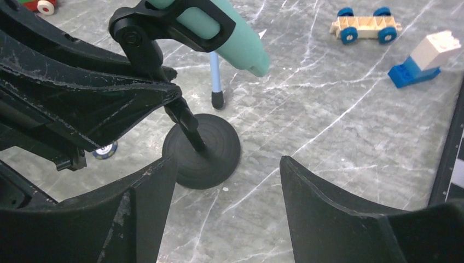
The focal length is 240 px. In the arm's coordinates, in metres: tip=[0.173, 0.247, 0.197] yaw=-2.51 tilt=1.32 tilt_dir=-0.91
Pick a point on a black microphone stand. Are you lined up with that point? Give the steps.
Black microphone stand: pixel (205, 155)
Going straight down, the gripper lands at: (245, 205)
Gap right in the image: about -0.054 m
Gap up in the image: about 0.065 m
Image right, in the arm's axes = (cos(yaw), sin(yaw)) = (cos(-2.51), sin(-2.51)) = (-0.807, -0.590)
Image up, in the arm's axes = (-sin(yaw), cos(yaw)) = (0.590, -0.807)
Move = gap right * image right + gap up * image up = -0.054 * (-0.807, -0.590) + 0.065 * (0.590, -0.807) = (0.082, -0.021) m
New position = tip + move = (0.173, 0.247) + (0.082, -0.021) = (0.255, 0.226) m
Length of the move = sqrt(0.082^2 + (-0.021)^2) = 0.085 m
Lined up (within 0.02 m)? 0.085 >= 0.02, so no
